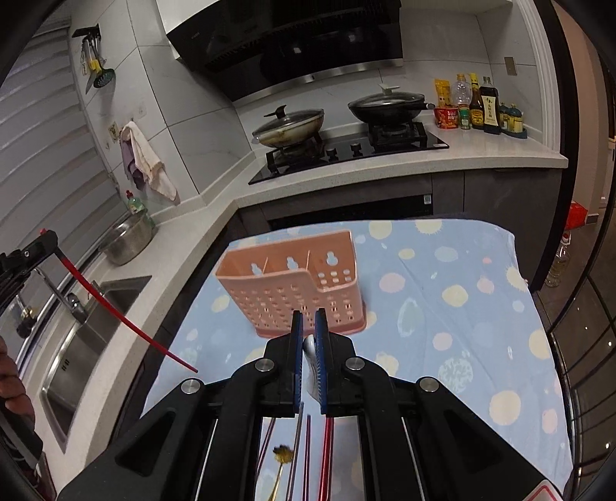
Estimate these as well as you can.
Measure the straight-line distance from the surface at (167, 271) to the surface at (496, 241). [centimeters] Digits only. 77.8
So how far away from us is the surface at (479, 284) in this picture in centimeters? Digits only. 32.9
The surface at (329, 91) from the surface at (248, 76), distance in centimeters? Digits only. 40.9
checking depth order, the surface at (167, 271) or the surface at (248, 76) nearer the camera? surface at (167, 271)
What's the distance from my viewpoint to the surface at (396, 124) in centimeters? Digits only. 78.8
